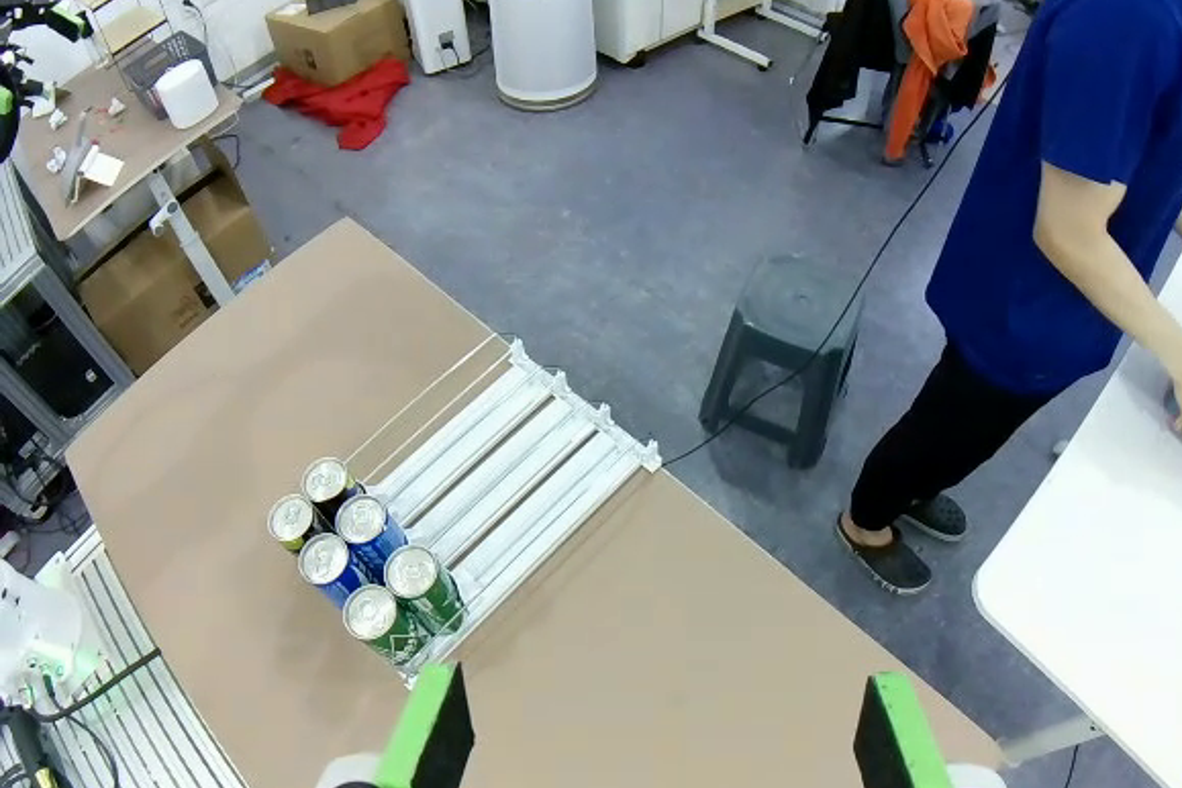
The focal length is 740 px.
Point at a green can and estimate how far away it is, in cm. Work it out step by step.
Location: (423, 586)
Edges: (408, 607), (447, 571)
Size in the image = √((447 − 408)² + (607 − 571)²) = 53 px
True size ≈ 5.0 cm
Distance = focal length × true size / size in the image = 740 × 5.0 / 53 = 69.8 cm
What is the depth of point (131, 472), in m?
0.851
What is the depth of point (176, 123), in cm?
144.1
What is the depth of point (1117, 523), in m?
0.827
